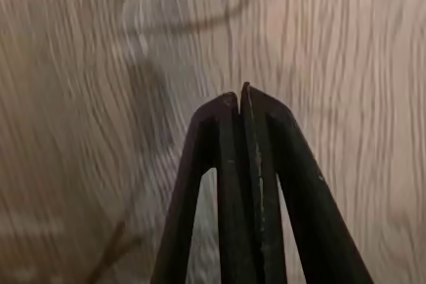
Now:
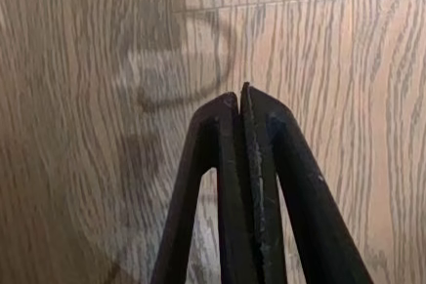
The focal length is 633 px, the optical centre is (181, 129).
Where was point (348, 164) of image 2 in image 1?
[368, 126]
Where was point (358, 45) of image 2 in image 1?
[378, 3]
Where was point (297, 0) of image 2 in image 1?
out of view
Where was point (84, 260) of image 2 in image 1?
[102, 230]
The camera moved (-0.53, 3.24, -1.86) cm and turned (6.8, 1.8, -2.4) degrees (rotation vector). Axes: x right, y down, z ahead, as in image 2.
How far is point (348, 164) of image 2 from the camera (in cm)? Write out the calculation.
Match in image 1: (368, 126)
Lens distortion: small
Without the rotation = (368, 126) rotated by (-6.8, -1.8, 2.4) degrees = (346, 209)
Disparity in y = 209 - 164 = 45 px
Pixels from centre = 209 - 129 = 80 px
Depth = (focal length * move down - pixels from centre * move ahead) / disparity = (633 * 3.24 - 80 * (-1.86)) / 45 = (2050.92 - (-148.8)) / 45 = 2199.72 / 45 = 48.9 cm
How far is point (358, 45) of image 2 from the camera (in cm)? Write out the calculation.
Match in image 1: (378, 3)
Lens distortion: small
Without the rotation = (378, 3) rotated by (-6.8, -1.8, 2.4) degrees = (357, 88)
Disparity in y = 88 - 45 = 43 px
Pixels from centre = 88 - 129 = -41 px
Depth = (focal length * move down - pixels from centre * move ahead) / disparity = (633 * 3.24 - (-41) * (-1.86)) / 43 = (2050.92 - 76.26) / 43 = 1974.66 / 43 = 45.9 cm
